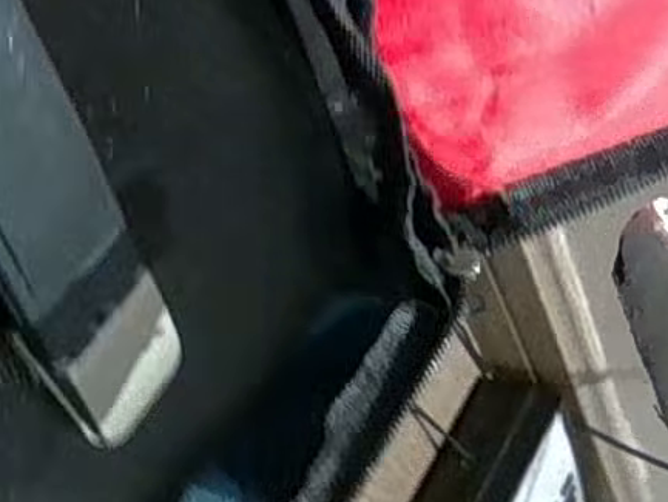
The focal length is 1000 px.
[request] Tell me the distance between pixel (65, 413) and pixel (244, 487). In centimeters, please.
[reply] About 4.7 cm.
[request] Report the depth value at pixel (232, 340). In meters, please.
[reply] About 0.244 m.
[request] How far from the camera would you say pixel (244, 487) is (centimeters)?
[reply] About 22.5 cm.
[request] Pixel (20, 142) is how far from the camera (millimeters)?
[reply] About 178 mm.
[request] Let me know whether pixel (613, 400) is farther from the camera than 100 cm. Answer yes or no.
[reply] No.
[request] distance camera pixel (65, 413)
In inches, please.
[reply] About 8.0 in.
